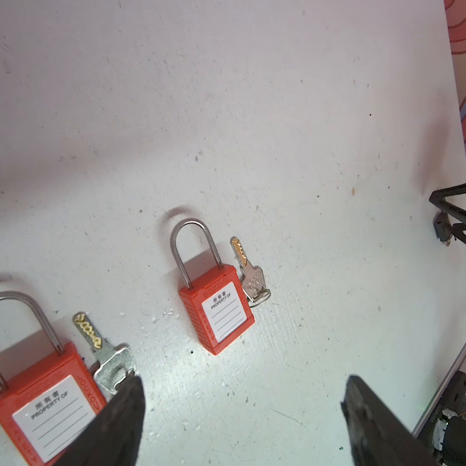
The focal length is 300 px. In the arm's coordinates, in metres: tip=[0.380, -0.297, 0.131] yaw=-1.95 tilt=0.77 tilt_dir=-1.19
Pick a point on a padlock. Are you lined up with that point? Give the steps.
Padlock: at (49, 401)
Spot straight below the gripper: (135, 318)
Gap right in the image ≈ -0.047 m
Gap up in the image ≈ -0.027 m
Image right, in the arm's axes = (cos(yaw), sin(yaw)) = (cos(-1.95), sin(-1.95)) = (-0.370, -0.929)
Image up, in the arm's axes = (-sin(yaw), cos(yaw)) = (0.929, -0.370)
Move = gap right × image right + gap up × image up = -0.047 × (-0.370, -0.929) + (-0.027) × (0.929, -0.370) = (-0.008, 0.054) m
Goal = tip + move = (0.380, -0.297) + (-0.008, 0.054) = (0.372, -0.243) m
Distance to move = √((-0.008)² + 0.054²) = 0.055 m
Lined up (within 0.02 m)? 0.055 ≥ 0.02, so no
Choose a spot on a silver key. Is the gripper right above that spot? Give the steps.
Silver key: at (116, 359)
Spot straight below the gripper: (135, 318)
Gap right in the image ≈ -0.012 m
Gap up in the image ≈ -0.022 m
Image right, in the arm's axes = (cos(yaw), sin(yaw)) = (cos(-1.95), sin(-1.95)) = (-0.370, -0.929)
Image up, in the arm's axes = (-sin(yaw), cos(yaw)) = (0.929, -0.370)
Move = gap right × image right + gap up × image up = -0.012 × (-0.370, -0.929) + (-0.022) × (0.929, -0.370) = (-0.016, 0.019) m
Goal = tip + move = (0.380, -0.297) + (-0.016, 0.019) = (0.364, -0.278) m
Distance to move = √((-0.016)² + 0.019²) = 0.025 m
Lined up (within 0.02 m)? 0.025 ≥ 0.02, so no
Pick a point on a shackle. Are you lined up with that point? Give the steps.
Shackle: at (10, 295)
Spot straight below the gripper: (135, 318)
Gap right in the image ≈ -0.064 m
Gap up in the image ≈ 0.022 m
Image right, in the arm's axes = (cos(yaw), sin(yaw)) = (cos(-1.95), sin(-1.95)) = (-0.370, -0.929)
Image up, in the arm's axes = (-sin(yaw), cos(yaw)) = (0.929, -0.370)
Move = gap right × image right + gap up × image up = -0.064 × (-0.370, -0.929) + 0.022 × (0.929, -0.370) = (0.044, 0.051) m
Goal = tip + move = (0.380, -0.297) + (0.044, 0.051) = (0.424, -0.246) m
Distance to move = √(0.044² + 0.051²) = 0.067 m
Lined up (within 0.02 m)? 0.067 ≥ 0.02, so no
